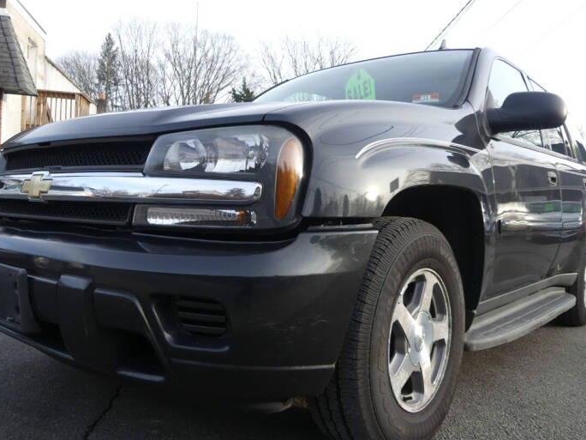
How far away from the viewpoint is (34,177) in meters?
1.84

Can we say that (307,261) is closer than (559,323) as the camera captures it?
Yes

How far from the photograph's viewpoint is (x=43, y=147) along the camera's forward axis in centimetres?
191

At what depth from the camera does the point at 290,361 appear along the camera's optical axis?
4.60 feet

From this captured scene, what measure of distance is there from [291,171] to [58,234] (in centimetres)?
80

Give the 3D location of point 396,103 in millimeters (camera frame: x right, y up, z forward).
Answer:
(372, 420, 1868)

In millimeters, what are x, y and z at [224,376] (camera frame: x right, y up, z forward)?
(-186, -420, 1389)

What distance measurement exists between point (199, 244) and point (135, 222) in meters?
0.26

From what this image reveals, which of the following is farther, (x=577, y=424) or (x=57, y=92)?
(x=57, y=92)

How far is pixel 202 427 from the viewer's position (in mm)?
1907

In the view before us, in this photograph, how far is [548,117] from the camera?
2.26 meters

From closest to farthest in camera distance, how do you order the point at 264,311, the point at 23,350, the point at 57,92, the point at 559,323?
the point at 264,311 < the point at 23,350 < the point at 559,323 < the point at 57,92

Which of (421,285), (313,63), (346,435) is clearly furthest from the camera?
(313,63)

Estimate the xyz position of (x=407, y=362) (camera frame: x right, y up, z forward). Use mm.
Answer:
(397, -494, 1806)

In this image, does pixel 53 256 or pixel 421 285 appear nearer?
pixel 53 256

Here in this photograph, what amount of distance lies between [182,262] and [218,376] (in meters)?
0.32

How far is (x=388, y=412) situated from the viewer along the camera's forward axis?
1.63 metres

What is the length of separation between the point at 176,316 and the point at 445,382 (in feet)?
3.55

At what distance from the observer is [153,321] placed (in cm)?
139

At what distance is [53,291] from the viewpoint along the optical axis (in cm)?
152

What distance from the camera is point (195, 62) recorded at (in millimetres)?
25179

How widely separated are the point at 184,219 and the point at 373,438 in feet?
2.88

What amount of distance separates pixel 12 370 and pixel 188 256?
1.62 metres
